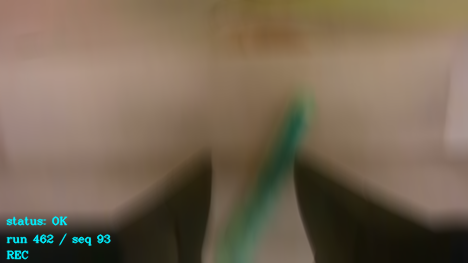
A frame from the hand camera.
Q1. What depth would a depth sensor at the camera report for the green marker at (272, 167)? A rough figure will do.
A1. 0.11 metres

